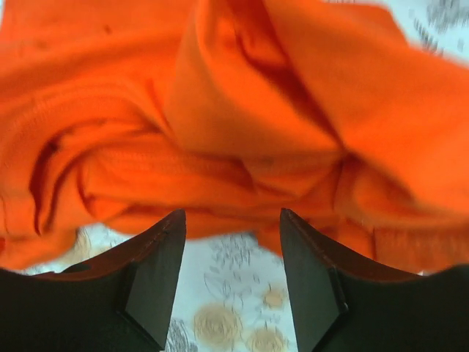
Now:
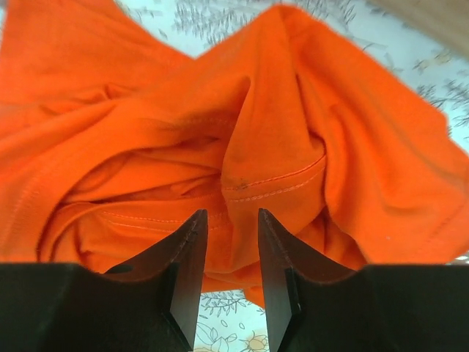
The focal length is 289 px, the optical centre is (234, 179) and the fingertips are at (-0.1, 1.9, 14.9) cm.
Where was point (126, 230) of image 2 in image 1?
[130, 172]
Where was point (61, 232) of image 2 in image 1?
[60, 172]
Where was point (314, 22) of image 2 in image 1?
out of view
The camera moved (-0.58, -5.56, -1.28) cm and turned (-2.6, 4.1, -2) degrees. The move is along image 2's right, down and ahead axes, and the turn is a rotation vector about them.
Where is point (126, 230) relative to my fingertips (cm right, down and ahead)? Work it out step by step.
Match in image 1: (130, 172)
Lens distortion: small
With the camera's turn undone = (130, 172) rotated by (2.6, -4.1, 2) degrees = (106, 154)
Disparity in y = 154 - 230 = -76 px
Pixels from centre = 154 - 179 = -25 px
Depth = (focal length * move down - pixels from centre * move ahead) / disparity = (289 * (-5.56) - (-25) * (-1.28)) / (-76) = (-1606.84 - 32) / (-76) = -1638.84 / (-76) = 21.6 cm
Right of the camera ≈ -8.2 cm
Down from the camera ≈ 3.9 cm
Offset = (right, down, depth) - fingertips = (-8.2, 3.9, 21.6) - (-0.1, 1.9, 14.9) = (-8.1, 2.0, 6.7) cm
Between the fingers? no
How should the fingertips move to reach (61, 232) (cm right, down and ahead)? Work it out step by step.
Match in image 1: (60, 172)
Lens distortion: small
With the camera's turn undone = (60, 172) rotated by (2.6, -4.1, 2) degrees = (31, 151)
Disparity in y = 151 - 232 = -81 px
Pixels from centre = 151 - 179 = -28 px
Depth = (focal length * move down - pixels from centre * move ahead) / disparity = (289 * (-5.56) - (-28) * (-1.28)) / (-81) = (-1606.84 - 35.84) / (-81) = -1642.68 / (-81) = 20.3 cm
Right of the camera ≈ -12.3 cm
Down from the camera ≈ 3.8 cm
Offset = (right, down, depth) - fingertips = (-12.3, 3.8, 20.3) - (-0.1, 1.9, 14.9) = (-12.2, 1.9, 5.4) cm
Between the fingers? no
